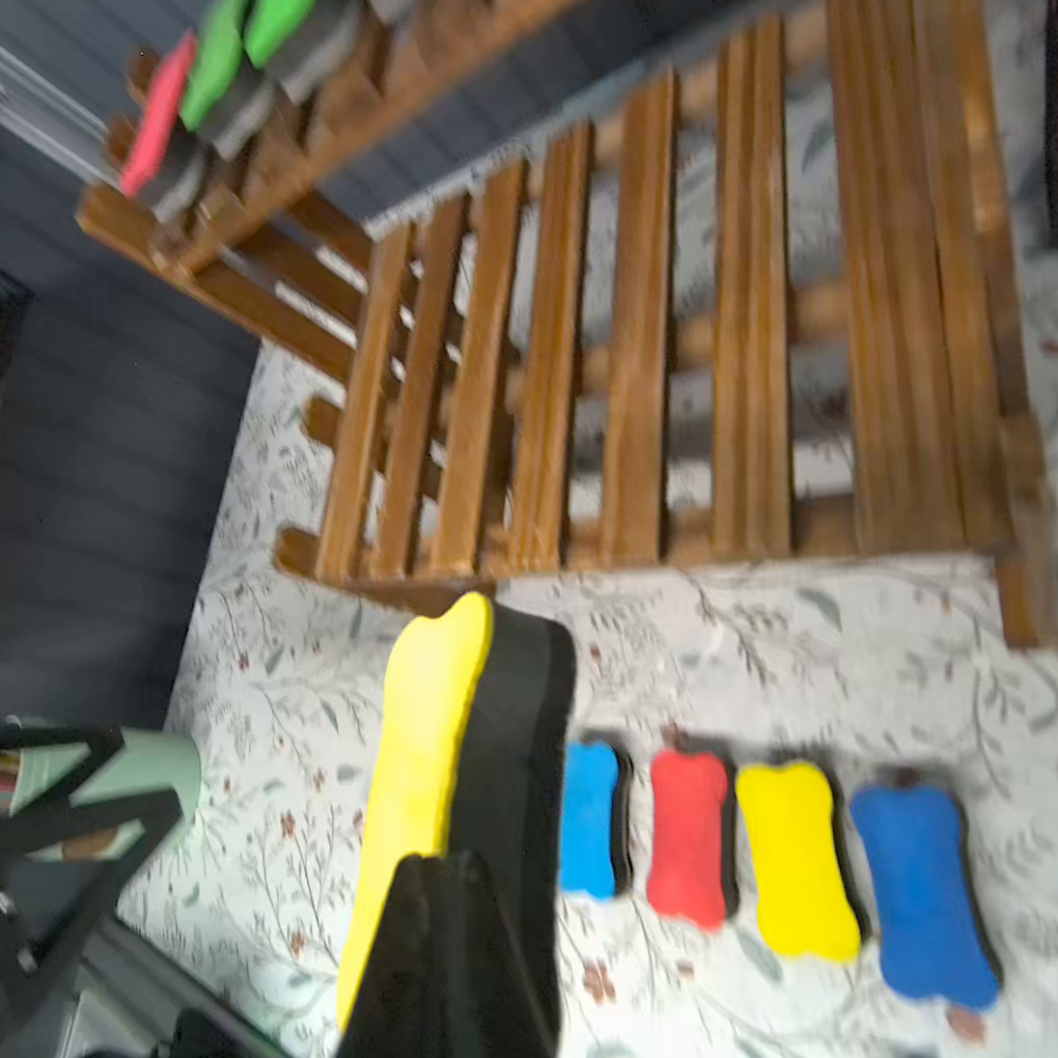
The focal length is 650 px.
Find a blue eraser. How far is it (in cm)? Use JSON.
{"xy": [937, 961], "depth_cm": 24.1}
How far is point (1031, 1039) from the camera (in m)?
0.234
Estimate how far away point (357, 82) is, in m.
0.208
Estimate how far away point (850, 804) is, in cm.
27.2
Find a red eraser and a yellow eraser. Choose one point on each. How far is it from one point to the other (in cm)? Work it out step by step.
Red eraser: pixel (686, 894), depth ≈ 30.2 cm
Yellow eraser: pixel (802, 909), depth ≈ 27.2 cm
Offset in the image plane ≈ 3.9 cm
Depth offset = 30.2 - 27.2 = 3.0 cm
Straight-line distance = sqrt(offset in the image plane^2 + depth offset^2) = sqrt(3.9^2 + 3.0^2) = 4.9 cm
